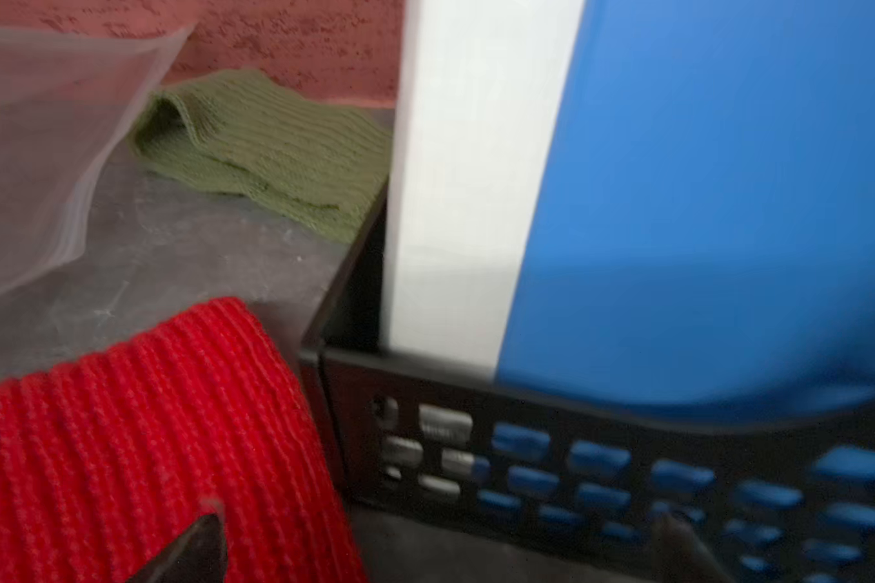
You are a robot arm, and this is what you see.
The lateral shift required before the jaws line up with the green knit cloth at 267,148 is 121 mm to the left.
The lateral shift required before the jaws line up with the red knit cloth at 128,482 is 109 mm to the left.
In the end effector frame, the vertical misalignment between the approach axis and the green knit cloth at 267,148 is 39 mm up.
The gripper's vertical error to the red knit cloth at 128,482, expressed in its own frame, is 34 mm down.
